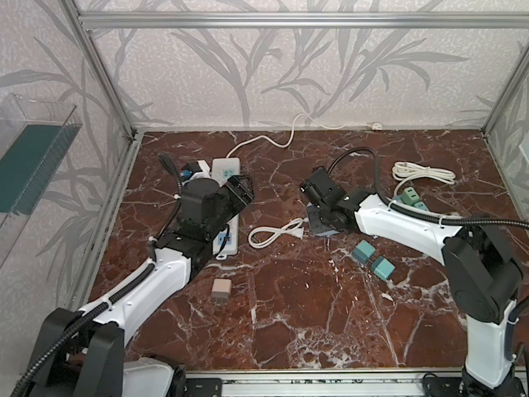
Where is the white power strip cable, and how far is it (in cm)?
(375, 126), 125.8 cm
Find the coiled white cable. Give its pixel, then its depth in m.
(401, 171), 1.112 m
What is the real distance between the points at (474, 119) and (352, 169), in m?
0.476
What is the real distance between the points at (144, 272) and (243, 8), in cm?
70.3
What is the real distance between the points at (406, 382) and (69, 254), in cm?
86.4
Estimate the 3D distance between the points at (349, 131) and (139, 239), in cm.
71.8
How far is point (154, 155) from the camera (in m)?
1.183
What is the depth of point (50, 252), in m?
0.895
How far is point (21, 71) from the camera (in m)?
0.802
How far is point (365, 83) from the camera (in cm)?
116.4
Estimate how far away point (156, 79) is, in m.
1.137
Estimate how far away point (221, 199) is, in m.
0.770
